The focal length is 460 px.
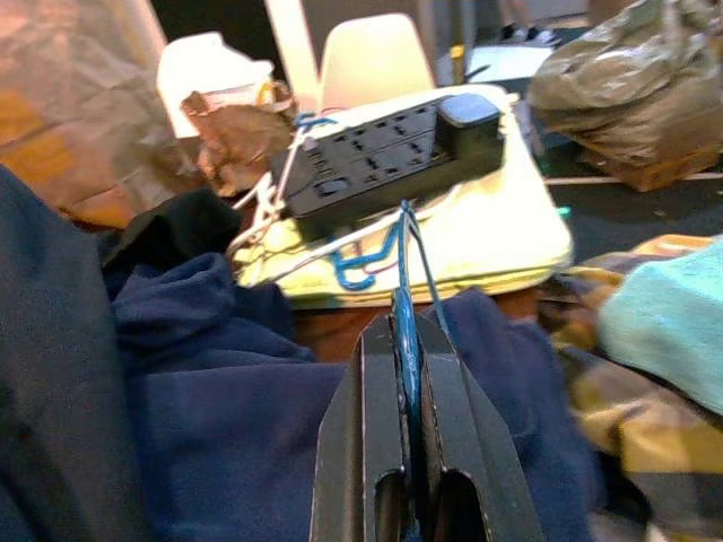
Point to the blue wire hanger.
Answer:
(400, 243)

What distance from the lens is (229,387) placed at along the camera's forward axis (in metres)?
0.18

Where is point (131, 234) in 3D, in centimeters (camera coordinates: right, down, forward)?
(-12.2, -1.6, 24.2)

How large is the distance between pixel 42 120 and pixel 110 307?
0.34 meters

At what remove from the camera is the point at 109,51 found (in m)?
0.46

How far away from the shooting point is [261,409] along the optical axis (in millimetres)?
181

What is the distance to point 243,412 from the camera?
0.590 ft

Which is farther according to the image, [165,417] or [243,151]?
[243,151]

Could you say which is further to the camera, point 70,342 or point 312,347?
point 312,347

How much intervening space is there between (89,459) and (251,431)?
6.0 centimetres

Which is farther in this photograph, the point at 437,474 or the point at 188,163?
the point at 188,163

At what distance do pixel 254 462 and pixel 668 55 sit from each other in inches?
63.65

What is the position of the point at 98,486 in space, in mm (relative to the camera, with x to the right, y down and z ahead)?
(-96, 82, 166)

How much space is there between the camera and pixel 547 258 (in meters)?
0.29

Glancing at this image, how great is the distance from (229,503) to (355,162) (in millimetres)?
270

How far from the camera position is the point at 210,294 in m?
0.24

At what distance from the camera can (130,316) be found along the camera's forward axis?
0.21 meters

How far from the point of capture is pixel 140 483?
6.59 inches
